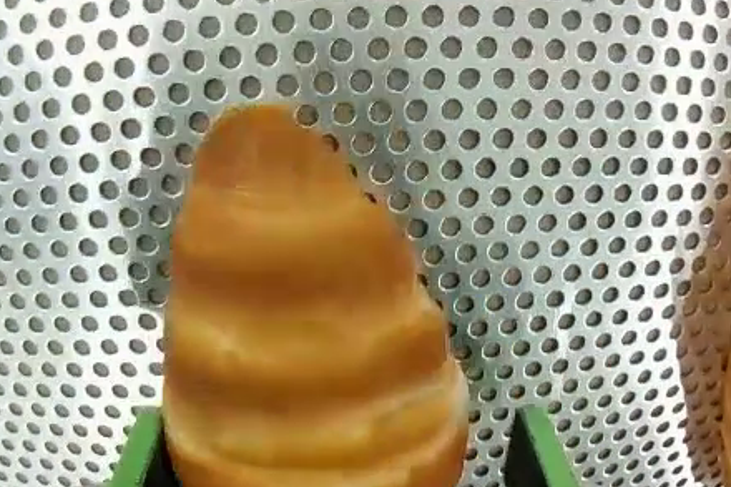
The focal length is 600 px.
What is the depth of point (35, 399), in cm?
15.6
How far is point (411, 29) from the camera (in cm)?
12.4
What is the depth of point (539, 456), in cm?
11.1
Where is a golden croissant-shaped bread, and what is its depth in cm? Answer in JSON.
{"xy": [318, 394], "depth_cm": 11.0}
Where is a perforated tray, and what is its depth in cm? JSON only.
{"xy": [565, 49], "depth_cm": 12.7}
